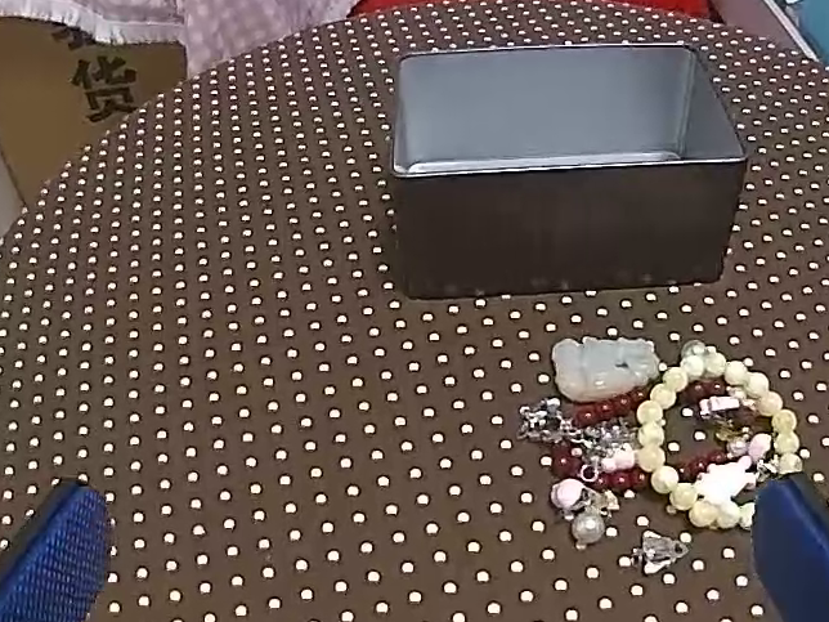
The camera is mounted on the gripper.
Operator: Could you work out how the empty grey metal box located at column 560, row 184 must move to reach the pale jade pendant located at column 601, row 367, in terms of the camera's left/right, up/down and forward/back? Give it in inches.
Robot: Right by 0.7 in; down by 2.8 in; back by 0.0 in.
Operator: Does the empty grey metal box located at column 560, row 184 have a width above 13 in?
Robot: Nope.
